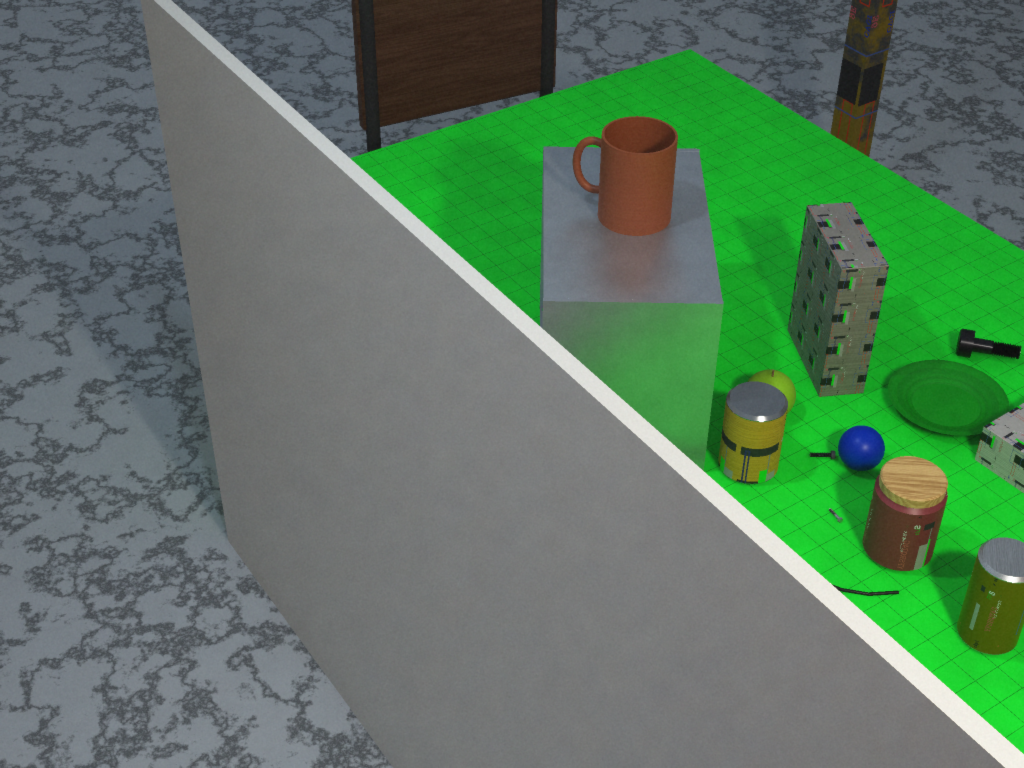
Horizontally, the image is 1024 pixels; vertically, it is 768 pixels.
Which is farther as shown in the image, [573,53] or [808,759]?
[573,53]

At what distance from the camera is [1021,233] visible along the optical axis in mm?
3579

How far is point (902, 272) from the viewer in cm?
218.0

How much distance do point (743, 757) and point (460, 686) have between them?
2.143 feet

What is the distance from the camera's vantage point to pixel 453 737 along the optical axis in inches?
81.30

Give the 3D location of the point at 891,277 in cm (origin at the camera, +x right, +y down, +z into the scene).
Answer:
(55.6, -15.6, 217.0)

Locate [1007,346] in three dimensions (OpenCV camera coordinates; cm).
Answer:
(66.9, -5.1, 200.0)

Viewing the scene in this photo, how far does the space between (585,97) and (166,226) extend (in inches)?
54.62

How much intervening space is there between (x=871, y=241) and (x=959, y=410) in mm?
257

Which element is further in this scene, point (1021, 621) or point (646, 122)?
point (646, 122)

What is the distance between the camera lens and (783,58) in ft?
14.041

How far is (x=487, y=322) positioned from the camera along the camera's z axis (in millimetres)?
1512

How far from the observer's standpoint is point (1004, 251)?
2.224m

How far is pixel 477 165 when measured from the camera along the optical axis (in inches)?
94.76

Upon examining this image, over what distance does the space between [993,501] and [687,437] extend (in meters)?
0.381

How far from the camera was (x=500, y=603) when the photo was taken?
5.735 feet

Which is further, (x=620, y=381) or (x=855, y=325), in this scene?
(x=855, y=325)
